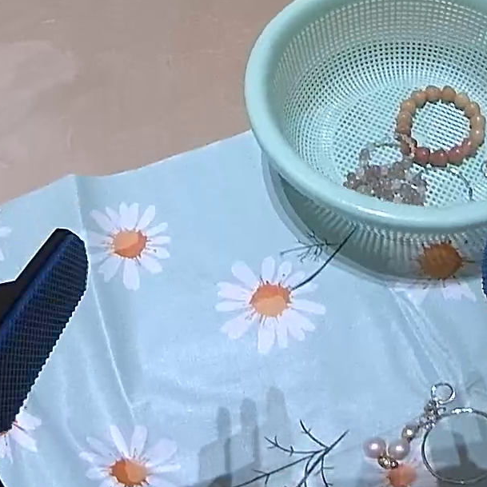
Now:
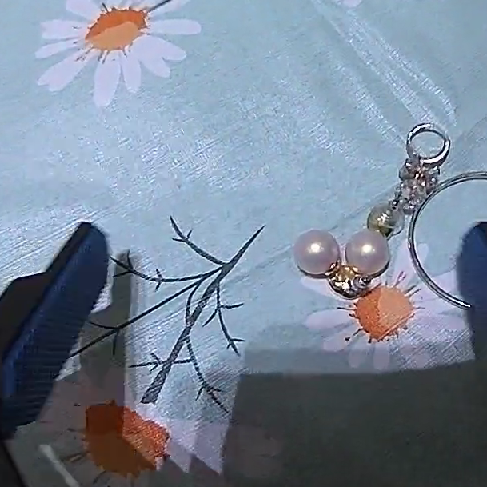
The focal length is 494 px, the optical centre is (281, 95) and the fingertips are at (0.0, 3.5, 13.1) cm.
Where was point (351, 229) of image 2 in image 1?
[393, 436]
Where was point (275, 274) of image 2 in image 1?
[352, 454]
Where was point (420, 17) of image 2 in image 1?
[456, 313]
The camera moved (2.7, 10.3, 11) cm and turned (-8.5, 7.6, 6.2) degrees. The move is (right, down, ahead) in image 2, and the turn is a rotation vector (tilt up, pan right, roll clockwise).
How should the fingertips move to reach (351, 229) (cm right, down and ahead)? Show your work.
Match in image 1: (393, 436)
Lens distortion: too large to triangulate
Depth ≈ 12.7 cm
Right of the camera ≈ 1.8 cm
Down from the camera ≈ 3.6 cm
Offset = (right, down, depth) − fingertips = (1.8, 3.6, 12.7) − (0.0, 3.5, 13.1) = (1.8, 0.1, -0.4) cm
Would closing now pinch that exact spot? yes
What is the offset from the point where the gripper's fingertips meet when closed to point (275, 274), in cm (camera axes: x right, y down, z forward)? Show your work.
Match in image 1: (352, 454)
Lens distortion: too large to triangulate
Depth ≈ 12.0 cm
Right of the camera ≈ -0.2 cm
Down from the camera ≈ 4.6 cm
Offset = (right, down, depth) − fingertips = (-0.2, 4.6, 12.0) − (0.0, 3.5, 13.1) = (-0.2, 1.1, -1.1) cm
Would closing now pinch that exact spot? yes
